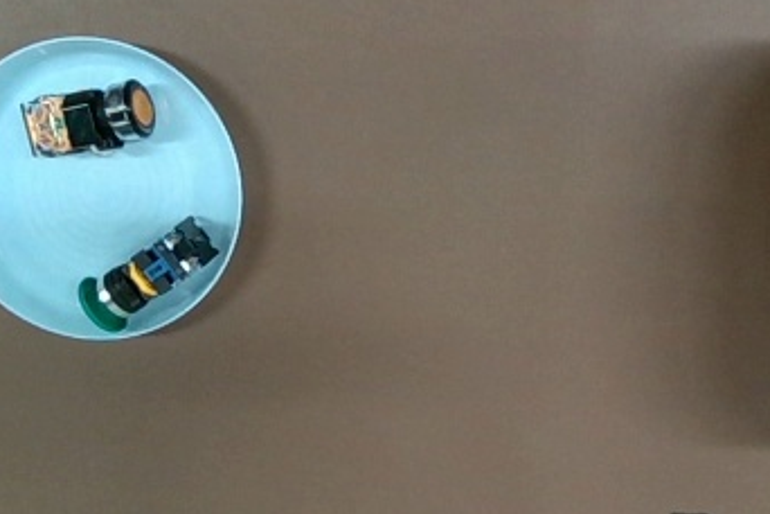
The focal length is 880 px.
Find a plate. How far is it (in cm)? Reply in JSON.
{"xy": [37, 222], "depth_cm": 54.4}
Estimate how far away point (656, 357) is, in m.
0.554
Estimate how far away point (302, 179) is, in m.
0.540
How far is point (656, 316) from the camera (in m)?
0.550
